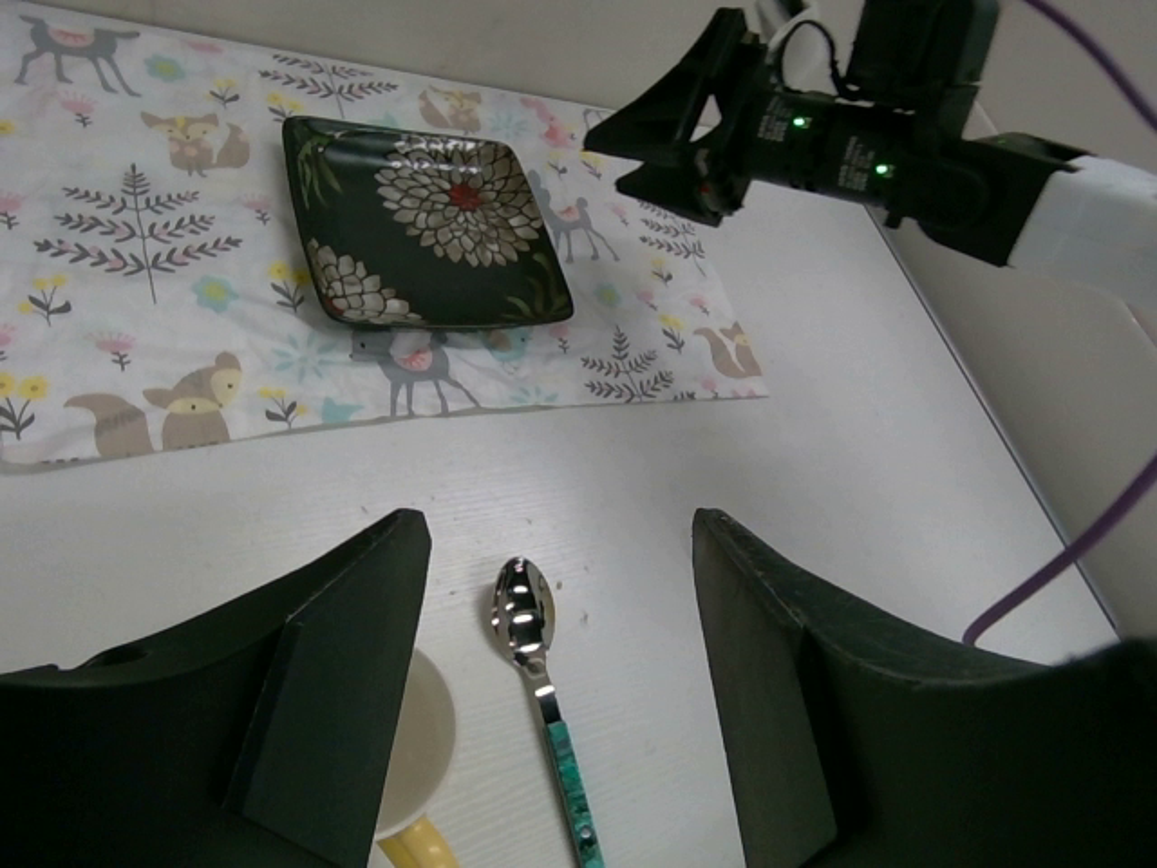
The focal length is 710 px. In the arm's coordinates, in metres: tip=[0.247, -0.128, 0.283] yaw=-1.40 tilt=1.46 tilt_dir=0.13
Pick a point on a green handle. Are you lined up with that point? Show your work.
Green handle: pixel (575, 805)
Spot straight below the gripper: (356, 738)
Error right in the picture: about 0.121 m
Error up in the picture: about -0.028 m
Picture right, in the arm's axes = (cos(yaw), sin(yaw)) = (cos(-1.40), sin(-1.40)) = (0.170, -0.985)
Picture up, in the arm's axes = (-sin(yaw), cos(yaw)) = (0.985, 0.170)
Move = error right * picture right + error up * picture up = 0.121 * (0.170, -0.985) + (-0.028) * (0.985, 0.170) = (-0.007, -0.124) m
New position = tip + move = (0.247, -0.128) + (-0.007, -0.124) = (0.240, -0.252) m
Distance to move = sqrt((-0.007)^2 + (-0.124)^2) = 0.124 m
Lined up (within 0.02 m)? 0.124 >= 0.02, so no
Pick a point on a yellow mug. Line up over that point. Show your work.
Yellow mug: pixel (407, 836)
Spot straight below the gripper: (356, 738)
Error right in the picture: about 0.015 m
Error up in the picture: about -0.049 m
Picture right, in the arm's axes = (cos(yaw), sin(yaw)) = (cos(-1.40), sin(-1.40)) = (0.170, -0.985)
Picture up, in the arm's axes = (-sin(yaw), cos(yaw)) = (0.985, 0.170)
Move = error right * picture right + error up * picture up = 0.015 * (0.170, -0.985) + (-0.049) * (0.985, 0.170) = (-0.046, -0.023) m
New position = tip + move = (0.247, -0.128) + (-0.046, -0.023) = (0.201, -0.151) m
Distance to move = sqrt((-0.046)^2 + (-0.023)^2) = 0.051 m
Lined up to begin with (within 0.02 m)? 0.051 >= 0.02, so no
